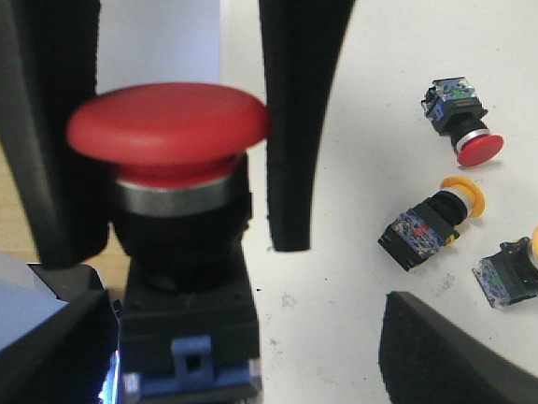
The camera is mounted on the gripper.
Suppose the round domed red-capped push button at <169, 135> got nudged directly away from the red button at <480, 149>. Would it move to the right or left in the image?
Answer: left
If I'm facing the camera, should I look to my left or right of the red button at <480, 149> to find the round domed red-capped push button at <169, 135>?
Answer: right
